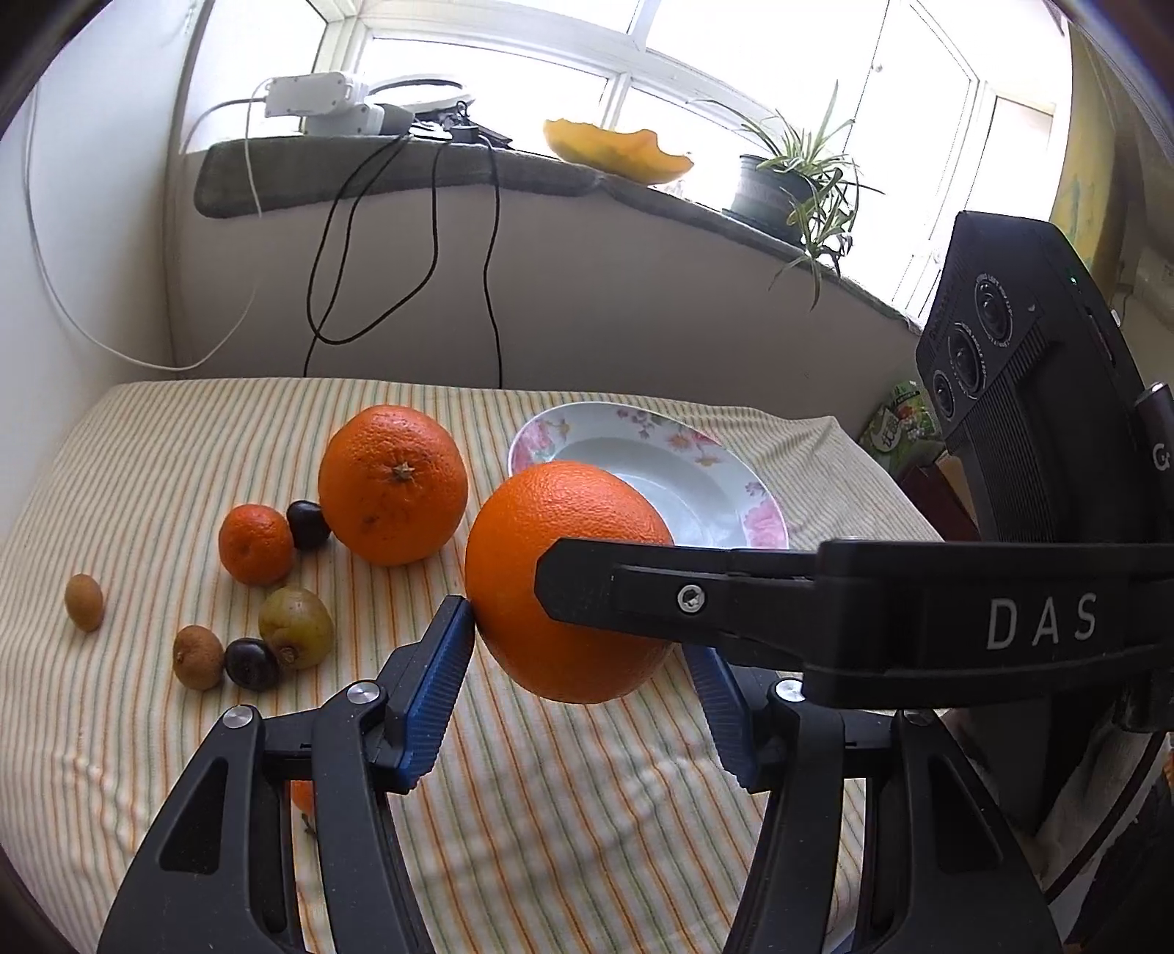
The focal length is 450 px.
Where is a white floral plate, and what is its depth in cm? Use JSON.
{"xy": [711, 501], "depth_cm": 30.2}
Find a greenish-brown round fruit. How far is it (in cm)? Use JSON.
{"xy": [295, 624], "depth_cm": 14.5}
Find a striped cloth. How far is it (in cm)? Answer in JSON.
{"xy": [569, 829], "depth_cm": 13.5}
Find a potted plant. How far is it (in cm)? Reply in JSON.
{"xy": [797, 194], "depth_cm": 44.7}
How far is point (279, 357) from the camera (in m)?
0.399
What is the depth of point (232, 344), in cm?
36.7
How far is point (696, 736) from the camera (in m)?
0.179
